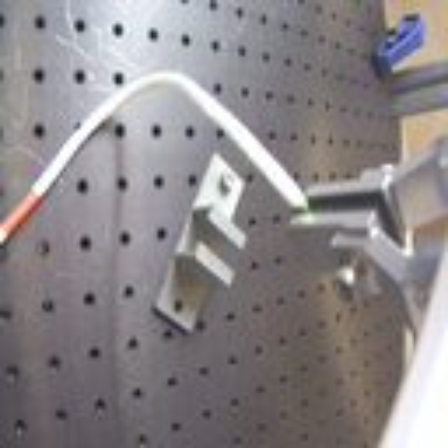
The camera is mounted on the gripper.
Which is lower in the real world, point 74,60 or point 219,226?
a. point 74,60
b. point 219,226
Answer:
a
